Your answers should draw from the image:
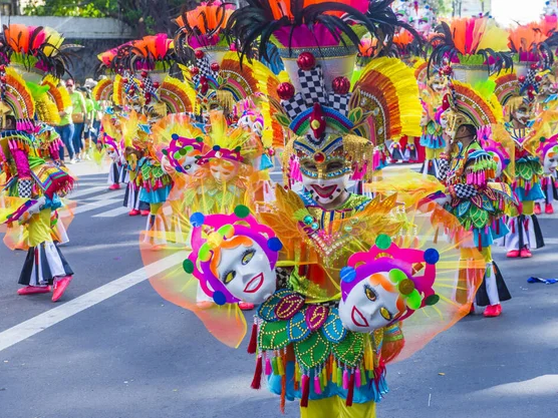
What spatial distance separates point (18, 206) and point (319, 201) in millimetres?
4474

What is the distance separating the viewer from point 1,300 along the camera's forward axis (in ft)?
26.8

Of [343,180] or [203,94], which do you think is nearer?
[343,180]

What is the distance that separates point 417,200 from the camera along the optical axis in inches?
170

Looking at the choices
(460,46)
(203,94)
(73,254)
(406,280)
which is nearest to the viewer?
(406,280)

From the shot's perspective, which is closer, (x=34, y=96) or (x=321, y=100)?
(x=321, y=100)

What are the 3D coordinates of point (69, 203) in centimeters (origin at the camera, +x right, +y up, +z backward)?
(-209, 5, -870)

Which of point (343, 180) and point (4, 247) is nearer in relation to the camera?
point (343, 180)

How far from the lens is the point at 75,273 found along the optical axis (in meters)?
9.32

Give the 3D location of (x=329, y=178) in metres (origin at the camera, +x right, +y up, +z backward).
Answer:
(0.22, 0.13, -3.74)

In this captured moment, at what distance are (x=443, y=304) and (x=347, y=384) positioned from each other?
1.73 ft

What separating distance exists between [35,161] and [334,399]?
15.3ft

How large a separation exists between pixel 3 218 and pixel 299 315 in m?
4.29

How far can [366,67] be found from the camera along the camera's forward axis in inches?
154

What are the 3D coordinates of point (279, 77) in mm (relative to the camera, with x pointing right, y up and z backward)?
(2, 595, -3947)

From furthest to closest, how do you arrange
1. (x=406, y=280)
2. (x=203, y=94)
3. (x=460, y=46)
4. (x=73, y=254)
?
(x=73, y=254) > (x=203, y=94) > (x=460, y=46) > (x=406, y=280)

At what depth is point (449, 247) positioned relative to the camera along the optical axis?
3664mm

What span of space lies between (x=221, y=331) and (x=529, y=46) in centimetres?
691

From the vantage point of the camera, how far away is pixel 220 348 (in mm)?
6517

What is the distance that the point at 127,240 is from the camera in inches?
444

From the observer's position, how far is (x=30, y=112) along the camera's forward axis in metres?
7.75

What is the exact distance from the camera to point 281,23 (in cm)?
361

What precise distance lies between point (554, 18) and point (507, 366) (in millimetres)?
6209
